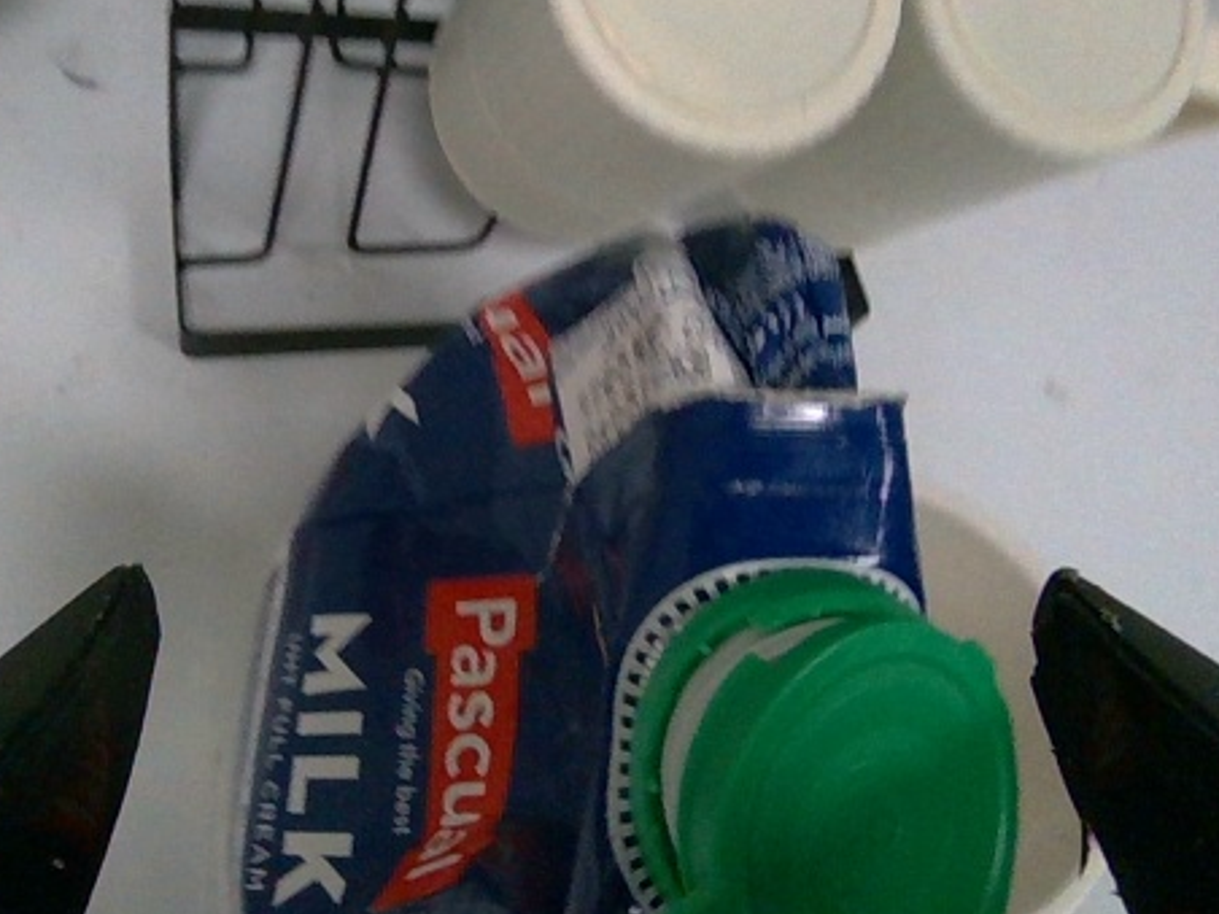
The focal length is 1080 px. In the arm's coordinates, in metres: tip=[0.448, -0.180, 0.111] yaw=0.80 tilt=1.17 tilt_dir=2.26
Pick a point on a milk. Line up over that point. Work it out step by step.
Milk: pixel (427, 742)
Where the gripper would land: (572, 577)
Offset right in the image: about -0.003 m
Offset up in the image: about -0.001 m
Image right, in the arm's axes = (cos(yaw), sin(yaw)) = (cos(0.80), sin(0.80)) = (0.697, 0.717)
Image up, in the arm's axes = (-sin(yaw), cos(yaw)) = (-0.717, 0.697)
Move = offset right * image right + offset up * image up = -0.003 * (0.697, 0.717) + (-0.001) * (-0.717, 0.697) = (-0.001, -0.003) m
Goal = tip + move = (0.448, -0.180) + (-0.001, -0.003) = (0.447, -0.183) m
Distance to move = sqrt((-0.001)^2 + (-0.003)^2) = 0.003 m
Lined up before the move (within 0.02 m)? 0.003 < 0.02, so yes
